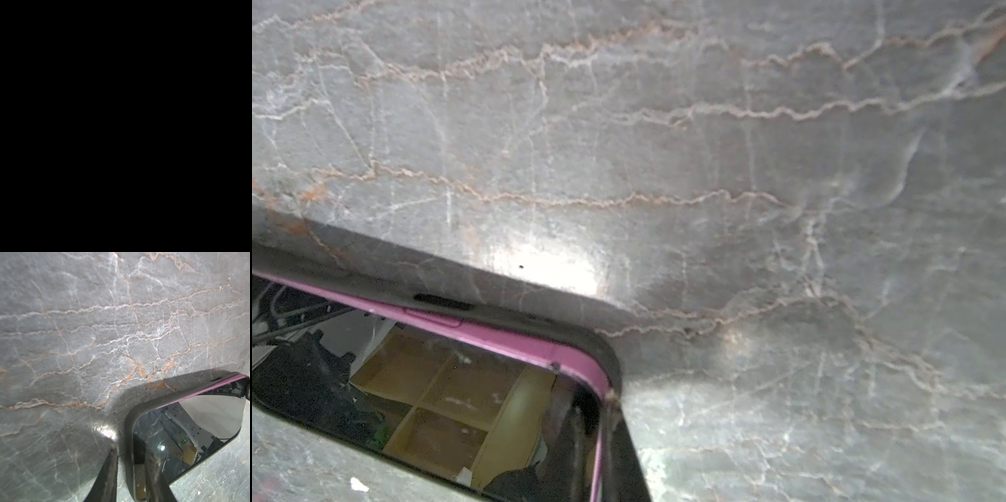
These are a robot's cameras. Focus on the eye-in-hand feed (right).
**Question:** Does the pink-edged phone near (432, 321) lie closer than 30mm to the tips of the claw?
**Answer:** nope

